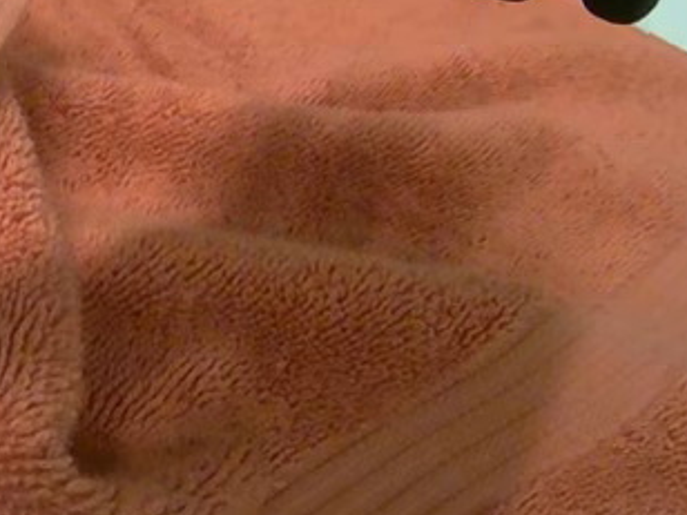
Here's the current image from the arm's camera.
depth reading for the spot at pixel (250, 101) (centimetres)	23.1
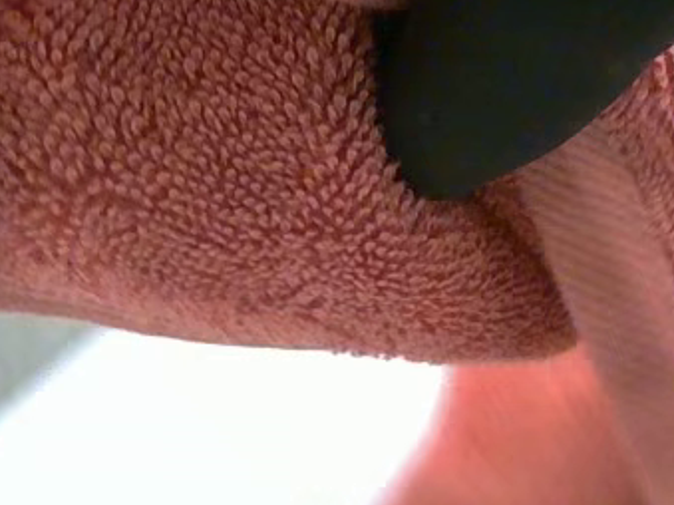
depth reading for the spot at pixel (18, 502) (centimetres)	46.6
